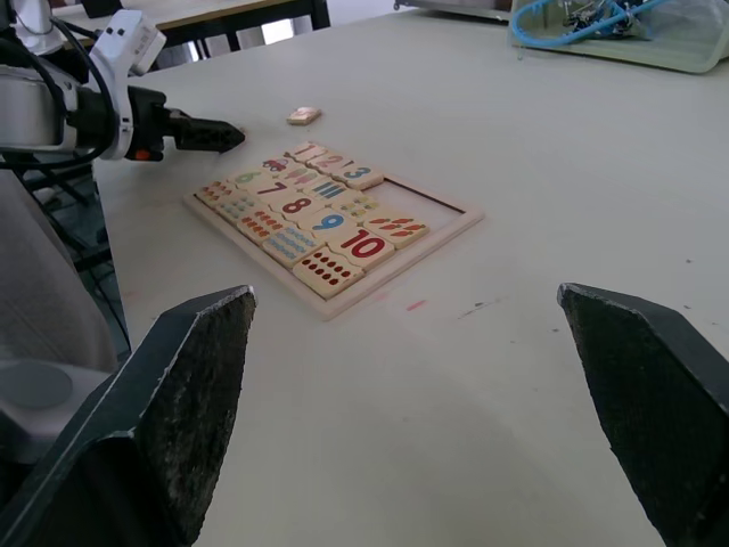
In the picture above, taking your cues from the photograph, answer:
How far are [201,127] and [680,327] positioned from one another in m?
0.414

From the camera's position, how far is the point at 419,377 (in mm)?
192

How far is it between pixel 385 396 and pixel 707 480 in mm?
134

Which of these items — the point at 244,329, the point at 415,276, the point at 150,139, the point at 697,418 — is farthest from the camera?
the point at 150,139

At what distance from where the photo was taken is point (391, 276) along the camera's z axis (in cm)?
24.6

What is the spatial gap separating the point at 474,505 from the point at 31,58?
0.376 meters

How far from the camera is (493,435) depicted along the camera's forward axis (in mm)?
166

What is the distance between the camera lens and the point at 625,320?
78 mm

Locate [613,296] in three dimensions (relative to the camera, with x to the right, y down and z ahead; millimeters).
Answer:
(48, 5, 84)

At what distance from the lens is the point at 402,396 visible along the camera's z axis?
0.185 meters

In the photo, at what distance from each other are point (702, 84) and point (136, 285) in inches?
19.53

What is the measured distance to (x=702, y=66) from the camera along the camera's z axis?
406 millimetres

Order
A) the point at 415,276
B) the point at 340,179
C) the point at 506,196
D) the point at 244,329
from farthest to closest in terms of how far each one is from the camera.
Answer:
1. the point at 340,179
2. the point at 506,196
3. the point at 415,276
4. the point at 244,329

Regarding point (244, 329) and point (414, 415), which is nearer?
point (244, 329)

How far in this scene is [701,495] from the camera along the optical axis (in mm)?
61

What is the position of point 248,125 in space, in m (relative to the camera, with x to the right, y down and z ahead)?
(-0.123, -0.157, 0.474)

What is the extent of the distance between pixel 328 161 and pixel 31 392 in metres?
0.321

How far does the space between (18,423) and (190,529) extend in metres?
0.389

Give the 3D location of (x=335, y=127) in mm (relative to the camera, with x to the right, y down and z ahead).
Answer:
(-28, -142, 434)

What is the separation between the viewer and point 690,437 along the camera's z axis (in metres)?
0.063

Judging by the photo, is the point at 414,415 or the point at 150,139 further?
the point at 150,139

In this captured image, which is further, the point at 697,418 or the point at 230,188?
the point at 230,188

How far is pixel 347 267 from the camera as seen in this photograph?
0.830 ft
